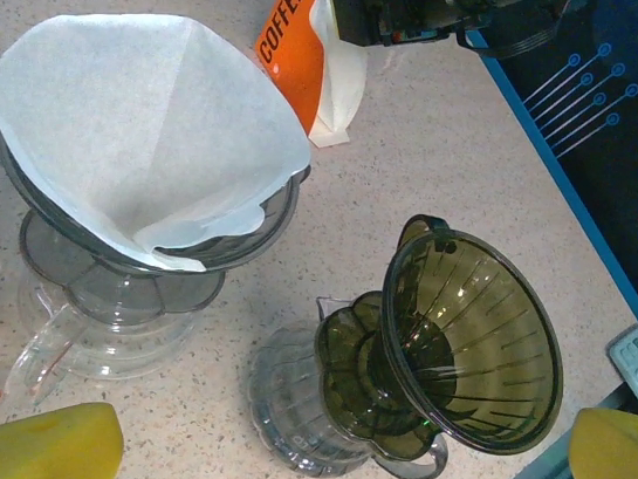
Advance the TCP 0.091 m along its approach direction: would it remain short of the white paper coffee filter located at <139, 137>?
Yes
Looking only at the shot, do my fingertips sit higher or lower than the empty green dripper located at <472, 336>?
Lower
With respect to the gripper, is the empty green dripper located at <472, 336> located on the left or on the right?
right
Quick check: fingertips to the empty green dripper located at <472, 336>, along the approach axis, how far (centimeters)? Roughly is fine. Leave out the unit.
14
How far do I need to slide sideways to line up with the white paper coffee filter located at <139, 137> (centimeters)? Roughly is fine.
9 to the left
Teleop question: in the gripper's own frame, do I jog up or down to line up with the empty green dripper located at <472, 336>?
down
